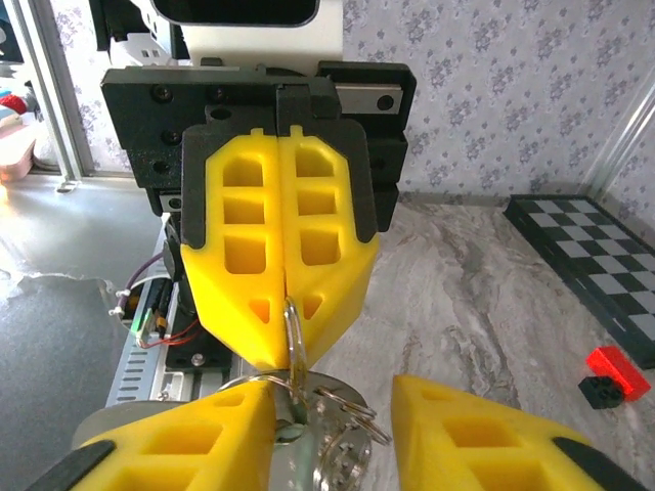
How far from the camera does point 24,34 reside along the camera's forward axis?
54.3 cm

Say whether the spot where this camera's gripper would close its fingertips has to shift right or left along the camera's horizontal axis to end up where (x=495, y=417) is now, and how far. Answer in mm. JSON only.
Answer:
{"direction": "right", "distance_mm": 29}

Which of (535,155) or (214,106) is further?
(535,155)

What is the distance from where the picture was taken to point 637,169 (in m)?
0.776

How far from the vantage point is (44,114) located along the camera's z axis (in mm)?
613

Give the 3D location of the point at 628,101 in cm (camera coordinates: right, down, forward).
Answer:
(56.8, -27.3, 74.8)

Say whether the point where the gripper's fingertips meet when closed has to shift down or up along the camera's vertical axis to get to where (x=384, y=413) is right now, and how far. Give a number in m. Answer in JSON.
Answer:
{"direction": "down", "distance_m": 0.144}

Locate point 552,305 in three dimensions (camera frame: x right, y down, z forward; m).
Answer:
(0.333, 0.089, 0.591)

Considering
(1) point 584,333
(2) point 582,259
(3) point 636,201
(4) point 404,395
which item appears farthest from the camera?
(3) point 636,201

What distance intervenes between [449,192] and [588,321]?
1.198 feet

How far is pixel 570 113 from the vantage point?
748 millimetres

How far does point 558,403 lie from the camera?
0.462 metres

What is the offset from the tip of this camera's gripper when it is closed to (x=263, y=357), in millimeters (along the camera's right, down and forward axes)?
(-17, -8, 3)

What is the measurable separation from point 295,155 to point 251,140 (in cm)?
1.3

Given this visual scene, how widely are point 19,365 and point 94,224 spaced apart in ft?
0.801

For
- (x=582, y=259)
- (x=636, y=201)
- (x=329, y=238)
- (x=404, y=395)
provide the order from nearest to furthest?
(x=404, y=395) → (x=329, y=238) → (x=582, y=259) → (x=636, y=201)

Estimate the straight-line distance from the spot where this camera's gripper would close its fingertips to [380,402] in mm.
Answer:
371

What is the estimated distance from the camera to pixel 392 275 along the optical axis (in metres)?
0.596

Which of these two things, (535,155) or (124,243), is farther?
(535,155)

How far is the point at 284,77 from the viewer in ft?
0.430

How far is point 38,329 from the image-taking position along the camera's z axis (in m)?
0.446

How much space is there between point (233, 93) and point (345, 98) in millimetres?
40

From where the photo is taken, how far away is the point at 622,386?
1.526ft

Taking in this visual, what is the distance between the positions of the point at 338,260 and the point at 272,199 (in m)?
0.023

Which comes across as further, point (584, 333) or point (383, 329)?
point (584, 333)

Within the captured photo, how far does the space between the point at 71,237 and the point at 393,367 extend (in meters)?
0.480

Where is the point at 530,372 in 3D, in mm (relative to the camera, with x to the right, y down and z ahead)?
(250, 157, 492)
